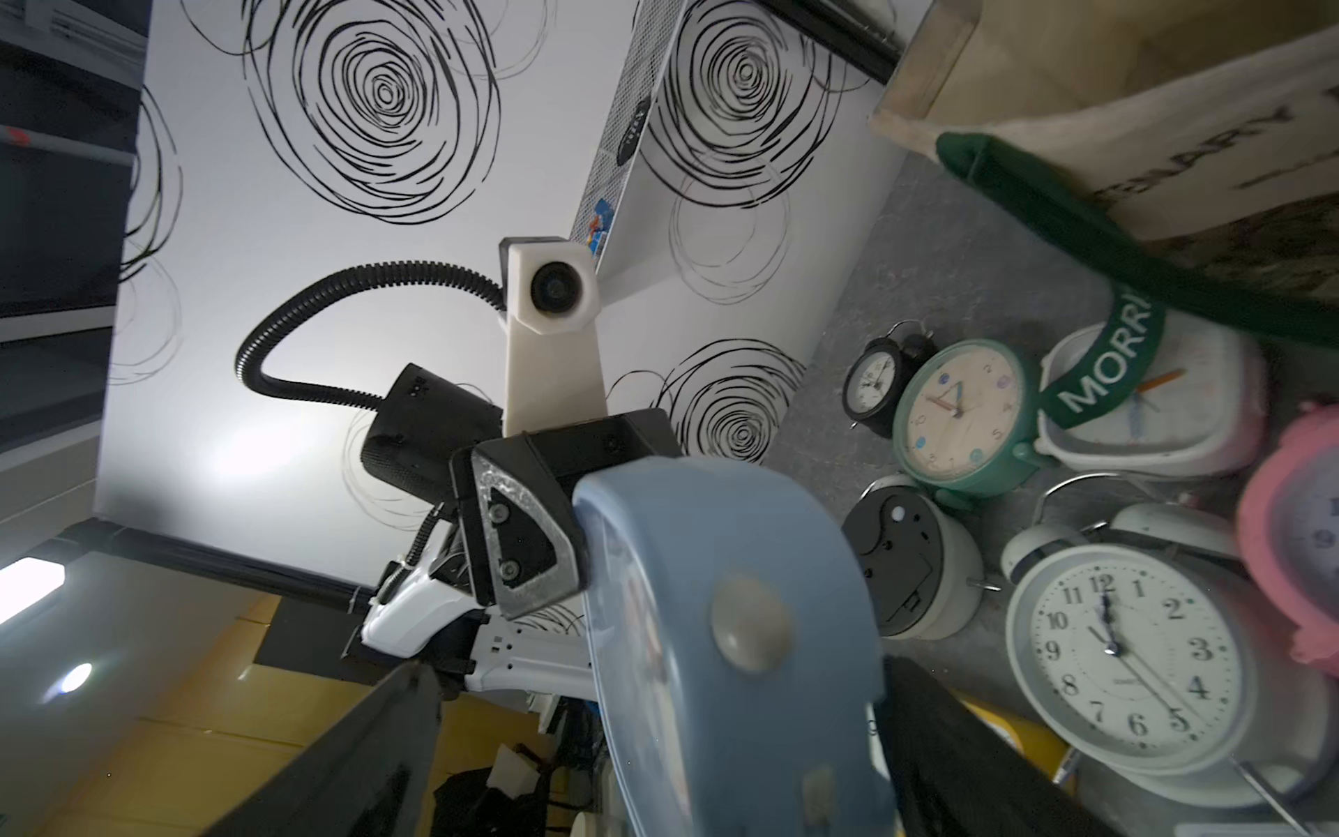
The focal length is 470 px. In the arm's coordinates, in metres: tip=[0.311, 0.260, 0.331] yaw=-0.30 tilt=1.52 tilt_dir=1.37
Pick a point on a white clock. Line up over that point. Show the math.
White clock: pixel (1158, 420)
Spot straight below the gripper: right of the picture
Error right in the picture ≈ 0.075 m (as if seen from straight overhead; perspective puts the point's pixel left of the landing spot)
Error up in the picture ≈ 0.174 m
Picture right, in the arm's axes = (cos(yaw), sin(yaw)) = (cos(-0.30), sin(-0.30)) = (0.955, -0.296)
Picture up, in the arm's axes = (-sin(yaw), cos(yaw)) = (0.296, 0.955)
Move = error right × picture right + error up × picture up = 0.075 × (0.955, -0.296) + 0.174 × (0.296, 0.955) = (0.123, 0.144) m
Target = tip + move = (0.311, 0.260) + (0.123, 0.144) = (0.434, 0.404) m
Distance to move = √(0.123² + 0.144²) = 0.189 m
Lined up before moving (within 0.02 m)? 0.189 ≥ 0.02, so no
